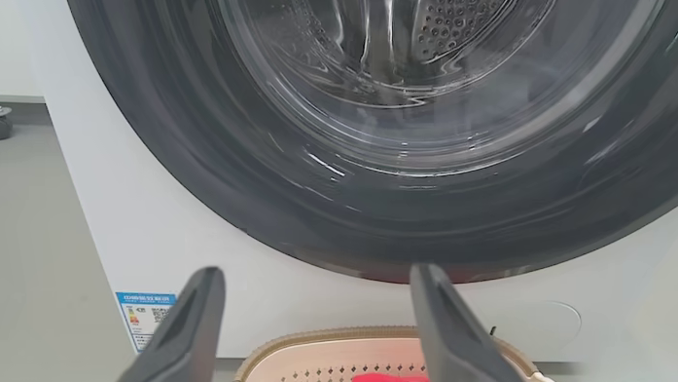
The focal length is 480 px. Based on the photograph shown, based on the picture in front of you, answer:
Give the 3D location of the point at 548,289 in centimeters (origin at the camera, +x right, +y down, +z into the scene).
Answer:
(21.1, 10.2, 49.0)

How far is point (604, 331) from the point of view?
531 mm

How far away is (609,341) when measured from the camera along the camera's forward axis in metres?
0.542

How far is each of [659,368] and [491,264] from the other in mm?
387

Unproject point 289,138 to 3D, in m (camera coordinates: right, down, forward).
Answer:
(-0.037, -0.038, 0.367)

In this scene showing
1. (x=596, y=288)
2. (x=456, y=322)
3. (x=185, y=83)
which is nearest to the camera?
(x=456, y=322)

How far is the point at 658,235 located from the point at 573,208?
154mm

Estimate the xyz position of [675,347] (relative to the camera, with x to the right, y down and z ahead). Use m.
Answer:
(0.441, 0.206, 0.635)

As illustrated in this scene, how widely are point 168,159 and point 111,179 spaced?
0.265ft

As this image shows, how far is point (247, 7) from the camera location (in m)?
0.345

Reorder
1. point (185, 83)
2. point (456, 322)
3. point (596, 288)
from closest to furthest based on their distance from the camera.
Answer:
point (456, 322) < point (185, 83) < point (596, 288)

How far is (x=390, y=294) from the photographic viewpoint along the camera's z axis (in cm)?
48.9

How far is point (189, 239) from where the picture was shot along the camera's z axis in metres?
0.438

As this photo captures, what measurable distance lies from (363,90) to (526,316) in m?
0.302

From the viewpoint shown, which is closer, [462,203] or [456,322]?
[456,322]

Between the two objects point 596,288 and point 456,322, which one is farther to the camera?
point 596,288

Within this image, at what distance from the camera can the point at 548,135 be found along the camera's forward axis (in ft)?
1.170

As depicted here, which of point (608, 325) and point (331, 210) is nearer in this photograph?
point (331, 210)

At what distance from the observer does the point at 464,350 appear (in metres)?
0.078

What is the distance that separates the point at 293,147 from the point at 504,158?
16.0 cm

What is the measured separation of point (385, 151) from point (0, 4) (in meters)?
0.791

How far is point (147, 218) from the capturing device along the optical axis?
1.390ft

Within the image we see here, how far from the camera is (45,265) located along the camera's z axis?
0.671m
